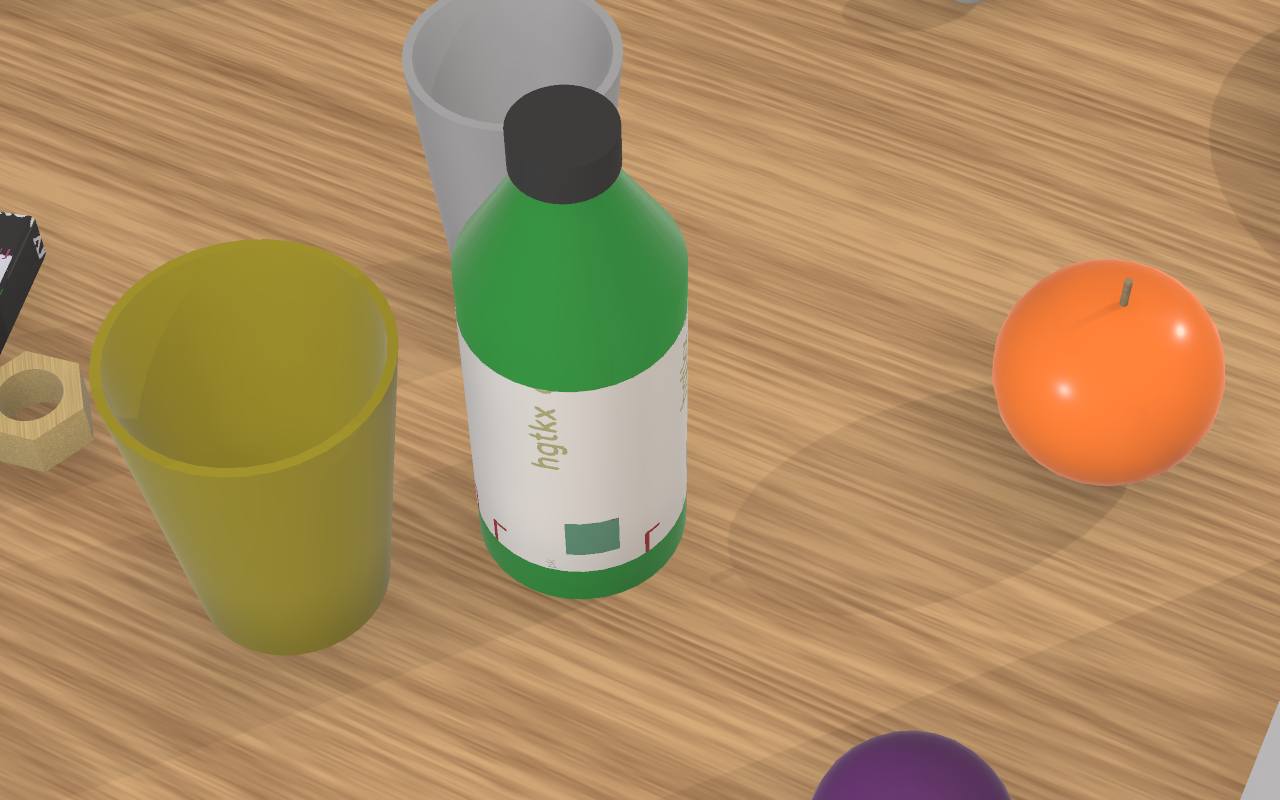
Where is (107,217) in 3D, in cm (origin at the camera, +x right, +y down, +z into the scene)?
(-18.4, -6.3, 79.8)

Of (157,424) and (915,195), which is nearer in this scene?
(157,424)

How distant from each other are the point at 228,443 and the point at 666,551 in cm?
13.6

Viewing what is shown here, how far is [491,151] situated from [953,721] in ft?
0.703

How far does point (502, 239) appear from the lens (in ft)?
1.977

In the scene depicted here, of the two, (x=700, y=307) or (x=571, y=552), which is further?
(x=700, y=307)

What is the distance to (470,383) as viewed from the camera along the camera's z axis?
0.644 metres

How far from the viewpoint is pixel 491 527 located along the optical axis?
2.274ft

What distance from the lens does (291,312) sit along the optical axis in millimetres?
662

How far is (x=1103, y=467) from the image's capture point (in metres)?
0.690

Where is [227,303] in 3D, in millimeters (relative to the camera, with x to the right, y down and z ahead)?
(-117, -27, 658)

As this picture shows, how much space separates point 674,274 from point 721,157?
0.203 metres

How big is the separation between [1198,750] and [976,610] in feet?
0.251

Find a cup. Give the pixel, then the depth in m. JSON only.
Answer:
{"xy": [254, 397], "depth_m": 0.686}

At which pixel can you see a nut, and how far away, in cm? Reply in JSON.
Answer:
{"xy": [51, 429], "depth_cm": 72.0}

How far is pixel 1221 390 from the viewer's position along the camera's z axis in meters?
0.696

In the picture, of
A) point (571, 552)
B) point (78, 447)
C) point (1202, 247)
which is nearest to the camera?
point (571, 552)

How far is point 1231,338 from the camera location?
2.489ft

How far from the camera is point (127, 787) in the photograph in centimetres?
66.1
